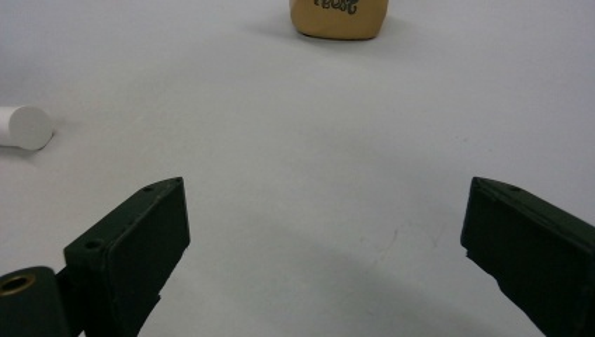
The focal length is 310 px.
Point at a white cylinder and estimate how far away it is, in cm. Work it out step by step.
Pixel: (25, 122)
Edges: (26, 107), (26, 148)
Size in pixels = 148 − 107 = 41 px
Real size ≈ 2.4 cm
Distance = focal length × real size / size in pixels = 310 × 2.4 / 41 = 18.1 cm
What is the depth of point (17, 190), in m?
0.172
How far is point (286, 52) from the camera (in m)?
0.245
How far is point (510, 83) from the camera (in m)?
0.211
